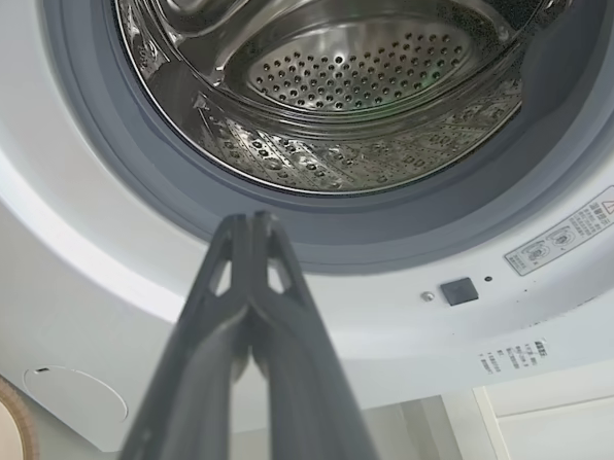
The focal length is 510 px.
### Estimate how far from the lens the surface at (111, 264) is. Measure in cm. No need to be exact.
Around 40 cm

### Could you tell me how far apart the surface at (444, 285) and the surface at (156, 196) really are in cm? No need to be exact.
Around 22 cm

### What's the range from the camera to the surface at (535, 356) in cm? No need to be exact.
Around 41 cm

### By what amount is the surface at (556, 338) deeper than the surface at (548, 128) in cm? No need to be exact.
Around 7 cm

